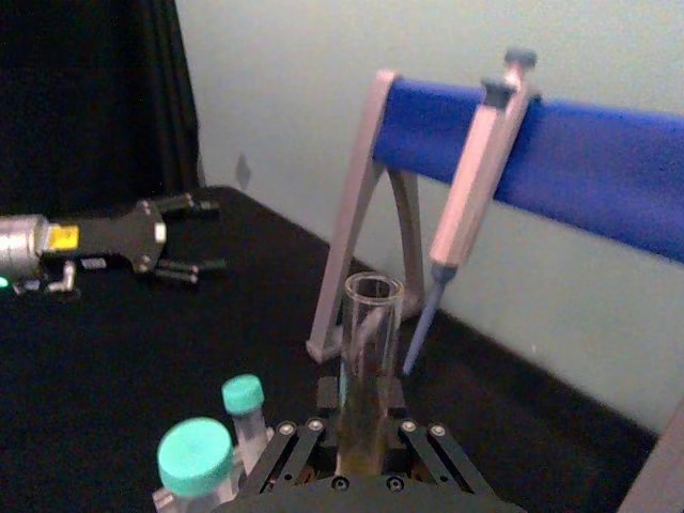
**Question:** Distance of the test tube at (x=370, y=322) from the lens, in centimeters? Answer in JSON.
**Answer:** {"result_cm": 11.6}

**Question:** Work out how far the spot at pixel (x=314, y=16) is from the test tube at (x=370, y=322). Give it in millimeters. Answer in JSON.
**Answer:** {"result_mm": 544}

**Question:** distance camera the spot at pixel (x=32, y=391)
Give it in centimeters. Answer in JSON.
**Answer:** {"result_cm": 38.5}

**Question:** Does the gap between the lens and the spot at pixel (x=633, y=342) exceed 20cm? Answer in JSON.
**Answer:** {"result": true}

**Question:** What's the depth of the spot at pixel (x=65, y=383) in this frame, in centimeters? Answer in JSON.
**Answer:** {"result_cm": 39.6}

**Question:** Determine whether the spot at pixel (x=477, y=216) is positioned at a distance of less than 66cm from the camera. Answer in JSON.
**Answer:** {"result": true}

